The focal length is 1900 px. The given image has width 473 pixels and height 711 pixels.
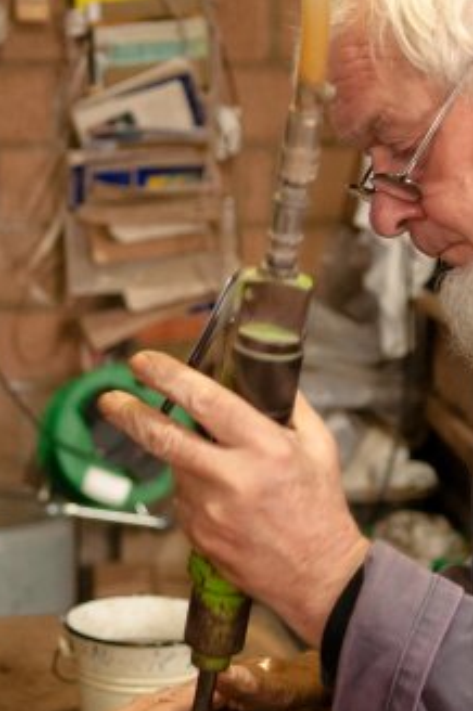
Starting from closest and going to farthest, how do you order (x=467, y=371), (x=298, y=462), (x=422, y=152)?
(x=298, y=462)
(x=422, y=152)
(x=467, y=371)

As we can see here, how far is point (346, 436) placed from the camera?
14.5ft

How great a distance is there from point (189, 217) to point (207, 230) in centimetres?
5

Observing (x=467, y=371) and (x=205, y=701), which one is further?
(x=467, y=371)

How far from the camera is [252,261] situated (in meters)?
4.54

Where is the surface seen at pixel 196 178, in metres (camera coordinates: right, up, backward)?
(-0.09, 0.40, -4.34)

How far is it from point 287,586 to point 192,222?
299 centimetres

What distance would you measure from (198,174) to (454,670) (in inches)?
120

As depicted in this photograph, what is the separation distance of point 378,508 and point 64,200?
1020mm

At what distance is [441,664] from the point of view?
1369mm

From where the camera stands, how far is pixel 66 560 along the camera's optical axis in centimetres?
416

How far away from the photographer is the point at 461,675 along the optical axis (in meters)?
1.37

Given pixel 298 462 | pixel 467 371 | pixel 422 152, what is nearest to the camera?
pixel 298 462

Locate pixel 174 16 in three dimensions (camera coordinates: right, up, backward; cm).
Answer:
(-14, 77, -431)

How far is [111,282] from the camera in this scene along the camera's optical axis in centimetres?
437

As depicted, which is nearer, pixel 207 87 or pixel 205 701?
pixel 205 701

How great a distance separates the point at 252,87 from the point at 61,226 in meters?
0.54

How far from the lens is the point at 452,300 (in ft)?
5.85

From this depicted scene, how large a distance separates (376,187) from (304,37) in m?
0.36

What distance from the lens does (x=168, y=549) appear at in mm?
4498

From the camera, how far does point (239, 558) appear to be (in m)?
1.42

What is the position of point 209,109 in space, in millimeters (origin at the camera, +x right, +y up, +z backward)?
(-62, 560, -4338)

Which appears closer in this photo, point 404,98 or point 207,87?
point 404,98
